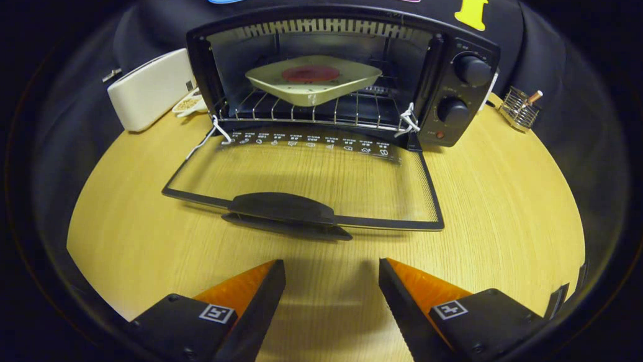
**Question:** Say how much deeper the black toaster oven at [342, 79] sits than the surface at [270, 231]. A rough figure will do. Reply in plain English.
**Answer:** Depth difference is 4cm.

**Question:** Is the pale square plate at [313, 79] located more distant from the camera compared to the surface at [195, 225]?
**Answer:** Yes

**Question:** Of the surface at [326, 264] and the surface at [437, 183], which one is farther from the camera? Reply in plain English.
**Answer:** It's the surface at [437, 183].

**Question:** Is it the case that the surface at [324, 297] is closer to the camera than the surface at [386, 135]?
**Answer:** Yes

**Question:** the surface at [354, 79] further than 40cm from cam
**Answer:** No

